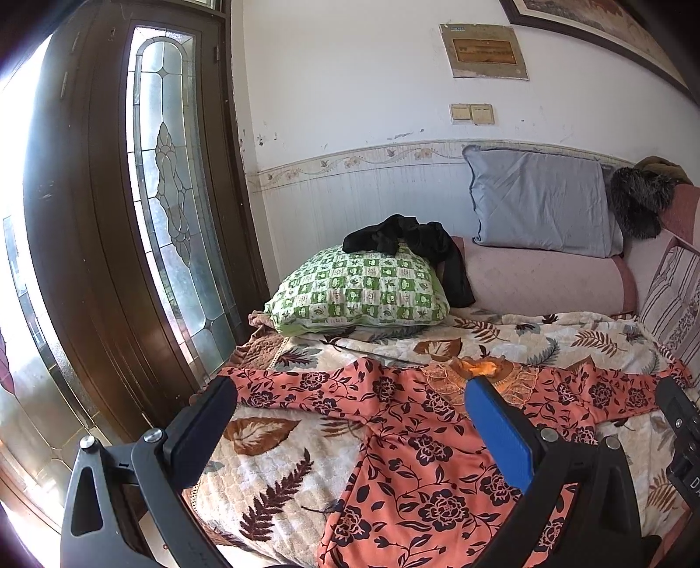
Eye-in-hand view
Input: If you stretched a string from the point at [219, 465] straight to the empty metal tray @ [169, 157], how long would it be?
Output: No empty metal tray in view.
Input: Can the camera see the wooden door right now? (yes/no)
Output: Yes.
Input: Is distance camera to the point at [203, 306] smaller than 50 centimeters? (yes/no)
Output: No.
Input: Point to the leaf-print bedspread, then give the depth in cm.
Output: [271, 472], 38.1 centimeters
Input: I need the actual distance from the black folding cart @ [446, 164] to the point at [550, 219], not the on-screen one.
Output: Can't see any black folding cart.
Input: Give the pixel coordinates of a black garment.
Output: [411, 240]
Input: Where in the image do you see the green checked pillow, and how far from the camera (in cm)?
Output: [363, 293], 71.3 centimeters
